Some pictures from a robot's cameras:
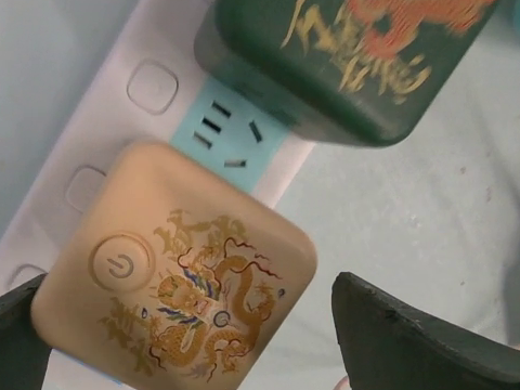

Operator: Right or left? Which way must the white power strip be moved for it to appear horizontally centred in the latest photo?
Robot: Right.
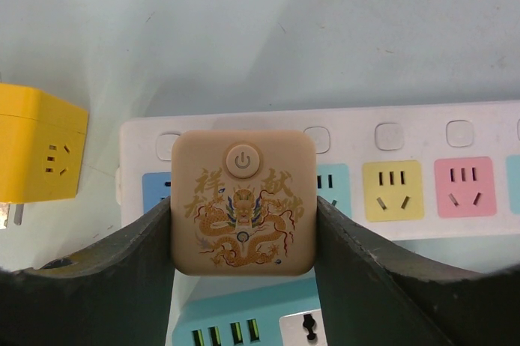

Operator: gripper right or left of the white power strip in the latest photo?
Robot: Left.
